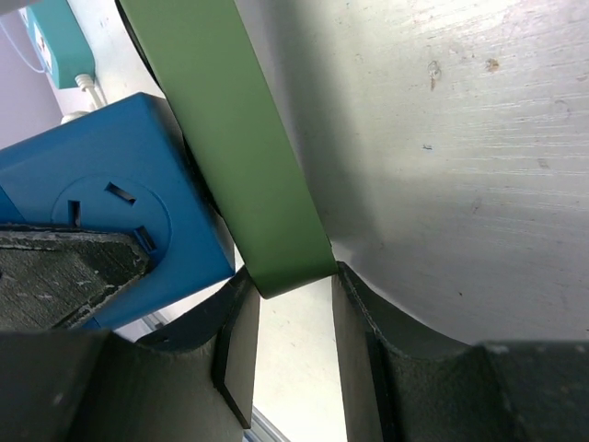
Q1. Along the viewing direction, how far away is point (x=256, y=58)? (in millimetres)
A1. The depth is 103 millimetres.

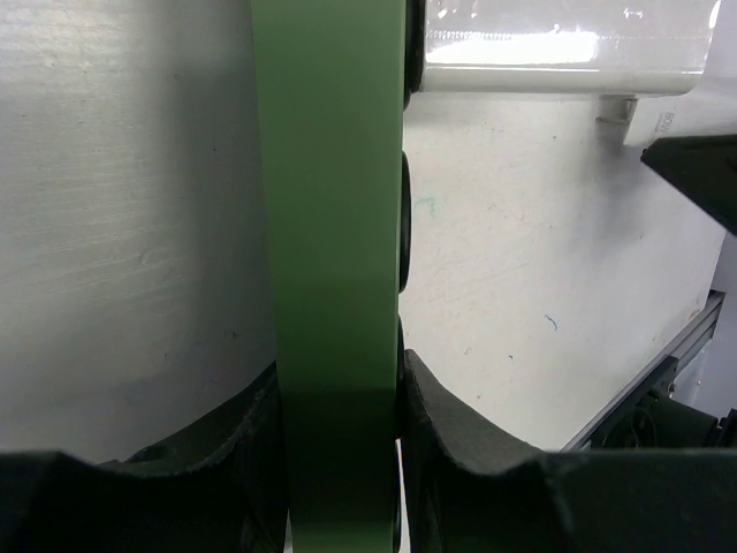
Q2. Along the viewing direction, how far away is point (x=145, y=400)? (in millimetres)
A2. The depth is 122 millimetres.

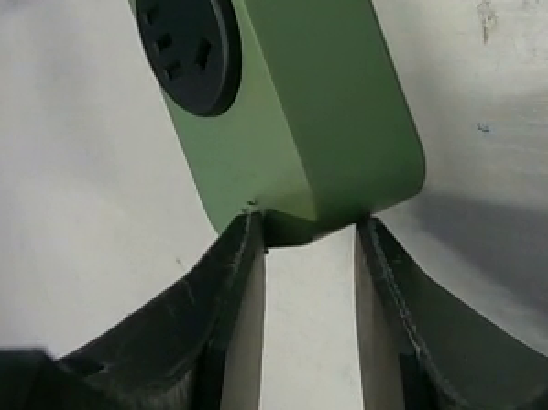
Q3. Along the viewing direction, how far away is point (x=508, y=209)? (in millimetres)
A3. The depth is 132 millimetres.

